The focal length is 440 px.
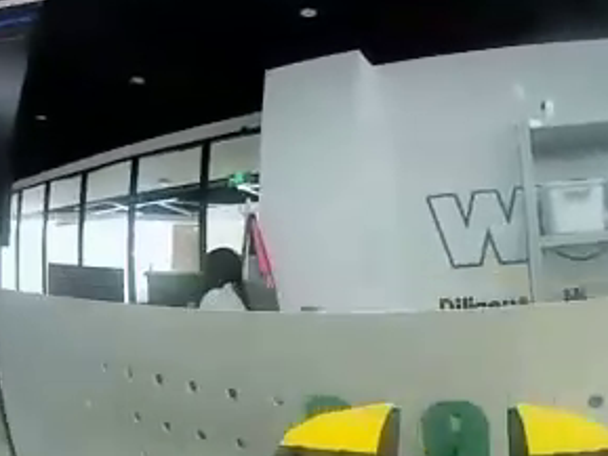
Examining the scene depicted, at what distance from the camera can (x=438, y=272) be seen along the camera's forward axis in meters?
2.608

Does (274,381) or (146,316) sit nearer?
(274,381)

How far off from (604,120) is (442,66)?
1.268 metres

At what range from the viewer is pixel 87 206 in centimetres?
521.1

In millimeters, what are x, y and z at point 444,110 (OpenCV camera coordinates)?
(880, -756, 2669)

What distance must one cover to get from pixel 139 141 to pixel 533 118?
13.420 ft

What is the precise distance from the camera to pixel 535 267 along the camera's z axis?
1807mm

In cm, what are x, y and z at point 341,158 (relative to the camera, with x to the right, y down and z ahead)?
(23.4, -43.4, 278.2)

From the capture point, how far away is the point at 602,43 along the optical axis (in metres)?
2.175

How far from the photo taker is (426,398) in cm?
15.6

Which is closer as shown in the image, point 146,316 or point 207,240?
point 146,316

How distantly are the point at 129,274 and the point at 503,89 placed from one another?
3948mm

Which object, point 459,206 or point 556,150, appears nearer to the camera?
point 556,150

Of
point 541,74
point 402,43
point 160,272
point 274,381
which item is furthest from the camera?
point 160,272

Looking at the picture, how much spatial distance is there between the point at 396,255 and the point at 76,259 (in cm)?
432.0

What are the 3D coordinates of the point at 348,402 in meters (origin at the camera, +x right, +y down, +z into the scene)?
(0.014, 0.070, 0.170)

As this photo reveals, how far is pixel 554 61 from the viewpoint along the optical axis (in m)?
2.334

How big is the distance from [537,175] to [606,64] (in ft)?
2.971

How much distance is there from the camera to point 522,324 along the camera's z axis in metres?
0.141

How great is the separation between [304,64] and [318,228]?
3.820 ft

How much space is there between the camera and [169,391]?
0.218 m

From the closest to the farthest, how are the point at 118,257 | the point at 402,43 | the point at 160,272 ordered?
the point at 402,43 < the point at 160,272 < the point at 118,257

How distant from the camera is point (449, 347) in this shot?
153mm
